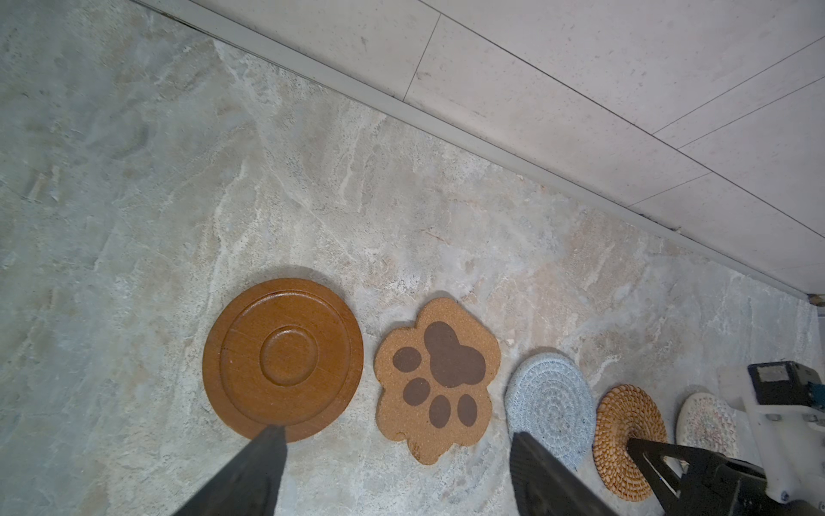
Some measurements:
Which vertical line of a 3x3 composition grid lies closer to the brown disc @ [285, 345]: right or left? left
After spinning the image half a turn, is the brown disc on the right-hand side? yes
